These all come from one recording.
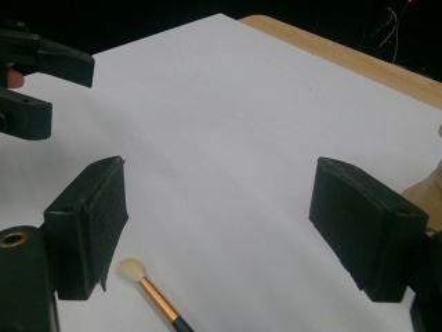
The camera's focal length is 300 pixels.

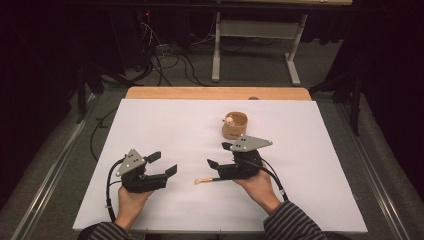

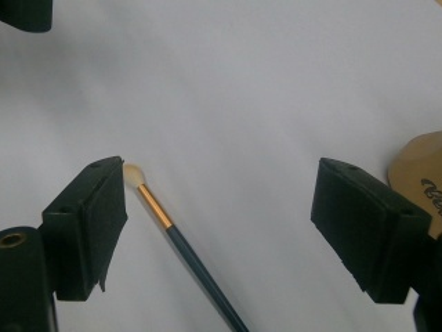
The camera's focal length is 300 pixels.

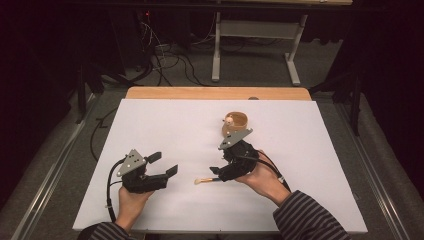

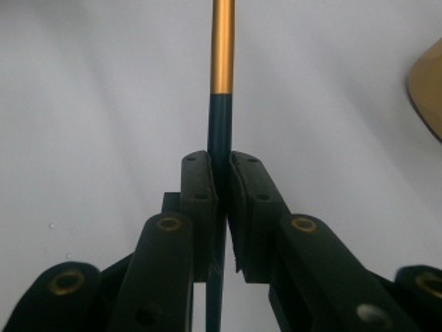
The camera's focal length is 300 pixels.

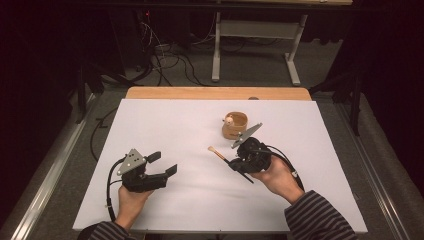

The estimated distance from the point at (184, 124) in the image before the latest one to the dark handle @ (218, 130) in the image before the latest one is 11cm.
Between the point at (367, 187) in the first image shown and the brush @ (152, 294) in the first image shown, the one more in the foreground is the point at (367, 187) in the first image shown.
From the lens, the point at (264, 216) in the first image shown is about 24cm away.
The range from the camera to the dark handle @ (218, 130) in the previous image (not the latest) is 9cm.
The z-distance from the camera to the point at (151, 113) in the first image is 33cm.
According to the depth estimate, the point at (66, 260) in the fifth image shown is 18cm from the camera.
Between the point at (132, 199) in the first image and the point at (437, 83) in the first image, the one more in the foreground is the point at (132, 199) in the first image.
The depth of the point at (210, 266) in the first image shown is 21cm.
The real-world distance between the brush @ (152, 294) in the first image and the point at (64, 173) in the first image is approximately 15cm.
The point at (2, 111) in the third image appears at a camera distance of 21cm.
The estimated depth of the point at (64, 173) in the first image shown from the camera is 26cm.
